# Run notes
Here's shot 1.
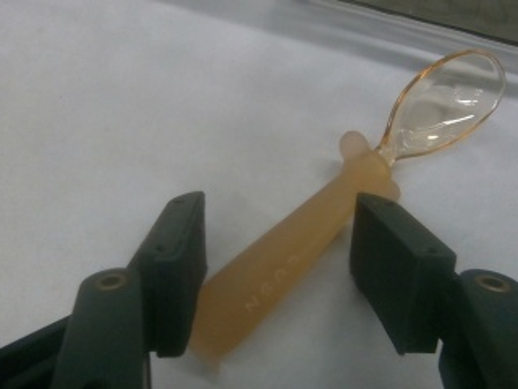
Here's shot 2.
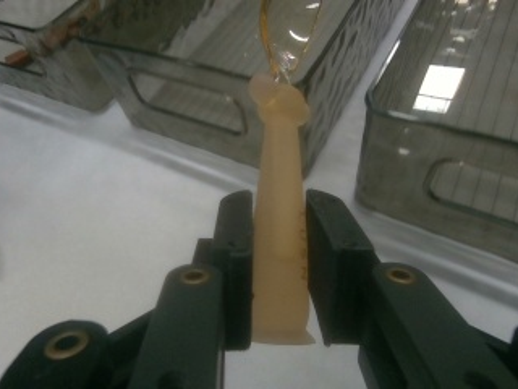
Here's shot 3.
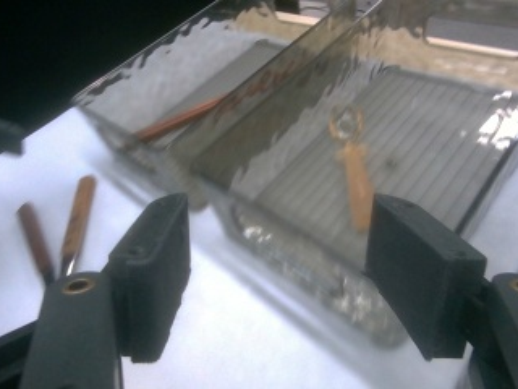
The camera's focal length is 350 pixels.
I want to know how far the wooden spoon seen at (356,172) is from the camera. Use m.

0.286

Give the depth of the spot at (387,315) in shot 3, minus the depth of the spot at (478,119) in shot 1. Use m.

0.046

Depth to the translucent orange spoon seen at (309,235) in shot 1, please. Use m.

0.111

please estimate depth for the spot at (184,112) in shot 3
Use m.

0.391

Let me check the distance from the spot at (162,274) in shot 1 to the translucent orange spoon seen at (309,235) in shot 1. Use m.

0.057

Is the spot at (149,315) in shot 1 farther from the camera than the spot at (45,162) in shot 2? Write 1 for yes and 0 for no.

0

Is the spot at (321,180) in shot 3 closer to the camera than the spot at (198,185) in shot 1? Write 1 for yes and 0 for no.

0

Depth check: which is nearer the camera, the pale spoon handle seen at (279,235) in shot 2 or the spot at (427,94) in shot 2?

pale spoon handle seen at (279,235) in shot 2

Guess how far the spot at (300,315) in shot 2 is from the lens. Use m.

0.083

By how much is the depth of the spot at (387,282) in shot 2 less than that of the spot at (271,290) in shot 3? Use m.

0.179

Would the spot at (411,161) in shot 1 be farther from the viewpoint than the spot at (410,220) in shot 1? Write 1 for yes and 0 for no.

1

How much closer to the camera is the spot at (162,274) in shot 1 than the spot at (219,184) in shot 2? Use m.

0.168

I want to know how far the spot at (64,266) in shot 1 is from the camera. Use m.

0.109

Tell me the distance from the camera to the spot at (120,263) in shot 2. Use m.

0.209

